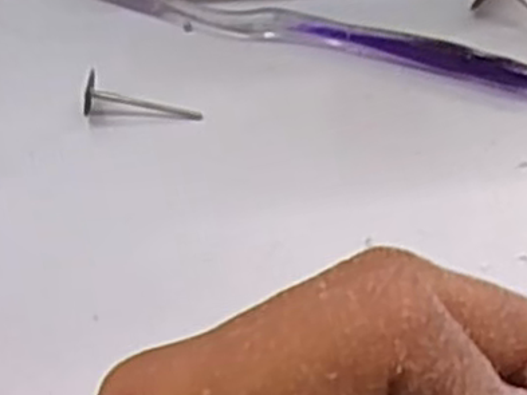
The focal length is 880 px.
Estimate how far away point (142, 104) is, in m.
0.328
